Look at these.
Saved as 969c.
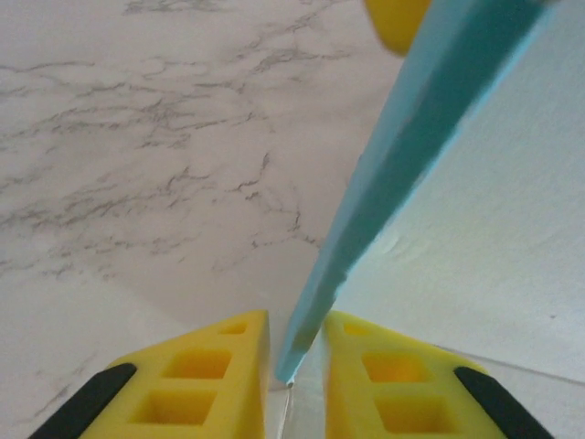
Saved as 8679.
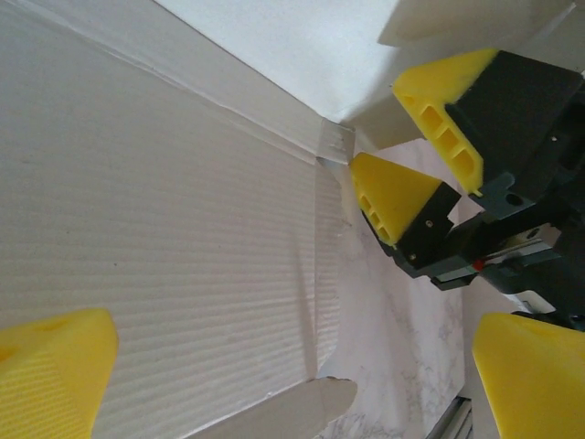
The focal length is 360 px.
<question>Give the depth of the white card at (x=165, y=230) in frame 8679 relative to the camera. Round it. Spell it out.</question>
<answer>Thirteen centimetres</answer>
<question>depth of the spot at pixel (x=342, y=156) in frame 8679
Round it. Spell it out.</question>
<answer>Twenty-five centimetres</answer>
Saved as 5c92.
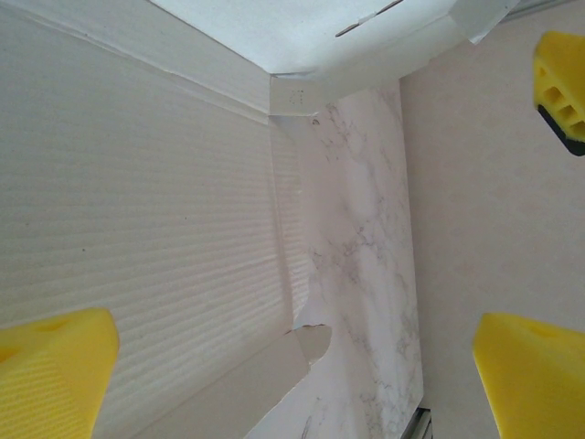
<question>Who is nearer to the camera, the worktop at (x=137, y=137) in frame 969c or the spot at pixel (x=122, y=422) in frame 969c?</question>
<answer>The spot at pixel (x=122, y=422) in frame 969c</answer>
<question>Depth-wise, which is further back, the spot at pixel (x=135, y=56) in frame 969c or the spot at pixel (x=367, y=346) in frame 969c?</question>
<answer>The spot at pixel (x=135, y=56) in frame 969c</answer>
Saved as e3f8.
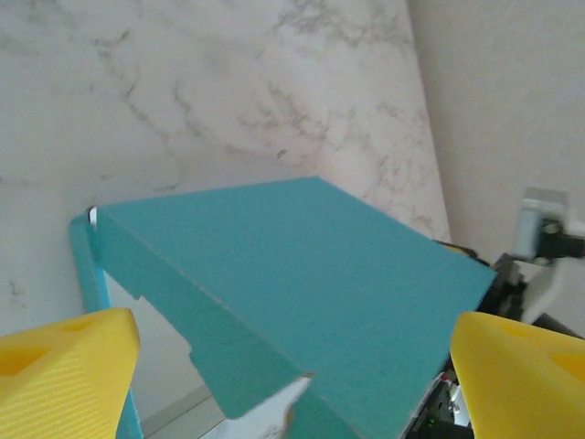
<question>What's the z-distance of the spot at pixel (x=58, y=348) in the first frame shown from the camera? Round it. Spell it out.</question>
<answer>Twelve centimetres</answer>
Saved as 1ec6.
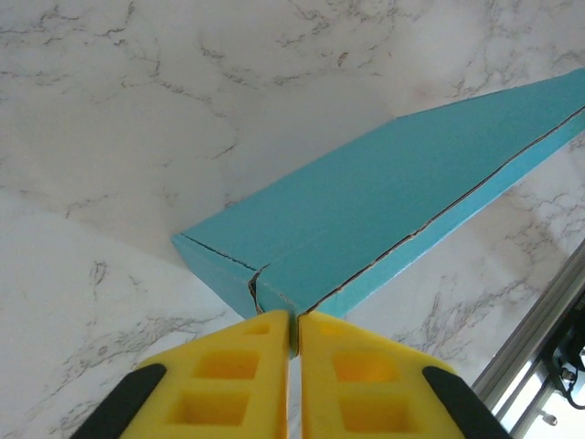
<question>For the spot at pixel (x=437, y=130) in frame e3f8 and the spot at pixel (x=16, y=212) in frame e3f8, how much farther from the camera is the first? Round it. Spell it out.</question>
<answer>Fifty centimetres</answer>
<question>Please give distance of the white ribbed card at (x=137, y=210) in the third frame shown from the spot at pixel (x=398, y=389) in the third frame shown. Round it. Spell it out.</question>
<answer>Forty-two centimetres</answer>
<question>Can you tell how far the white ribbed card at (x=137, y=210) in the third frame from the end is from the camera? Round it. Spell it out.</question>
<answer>Thirteen centimetres</answer>
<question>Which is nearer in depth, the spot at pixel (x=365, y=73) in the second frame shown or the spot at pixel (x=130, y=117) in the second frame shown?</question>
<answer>The spot at pixel (x=130, y=117) in the second frame shown</answer>
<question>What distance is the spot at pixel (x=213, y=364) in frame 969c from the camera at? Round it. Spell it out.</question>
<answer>Seven centimetres</answer>
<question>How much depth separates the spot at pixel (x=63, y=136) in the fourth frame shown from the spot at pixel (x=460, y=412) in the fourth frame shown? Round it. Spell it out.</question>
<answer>Thirty-six centimetres</answer>
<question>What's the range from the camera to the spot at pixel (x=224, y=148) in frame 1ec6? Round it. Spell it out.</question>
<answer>Twenty-three centimetres</answer>
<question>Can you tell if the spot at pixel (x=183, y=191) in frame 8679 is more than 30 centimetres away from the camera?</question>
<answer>No</answer>
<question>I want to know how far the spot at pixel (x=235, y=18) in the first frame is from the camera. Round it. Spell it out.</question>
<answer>Twenty-three centimetres</answer>
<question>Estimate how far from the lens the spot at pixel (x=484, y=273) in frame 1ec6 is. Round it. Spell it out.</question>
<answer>Thirty-four centimetres</answer>
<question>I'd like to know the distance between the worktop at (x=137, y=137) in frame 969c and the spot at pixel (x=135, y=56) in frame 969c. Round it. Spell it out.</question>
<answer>Six centimetres</answer>
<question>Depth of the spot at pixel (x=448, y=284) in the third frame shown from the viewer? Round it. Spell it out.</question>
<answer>Sixty-five centimetres</answer>
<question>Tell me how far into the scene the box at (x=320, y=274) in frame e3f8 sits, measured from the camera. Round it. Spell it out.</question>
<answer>Seventeen centimetres</answer>
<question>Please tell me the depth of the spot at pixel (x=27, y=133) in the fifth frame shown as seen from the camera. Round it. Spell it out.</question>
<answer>Nineteen centimetres</answer>
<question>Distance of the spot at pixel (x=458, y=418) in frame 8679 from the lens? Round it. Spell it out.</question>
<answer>Fifty-four centimetres</answer>
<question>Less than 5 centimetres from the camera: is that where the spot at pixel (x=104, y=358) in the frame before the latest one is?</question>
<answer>No</answer>
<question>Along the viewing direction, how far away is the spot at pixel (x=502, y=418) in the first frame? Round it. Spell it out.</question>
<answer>Five centimetres</answer>
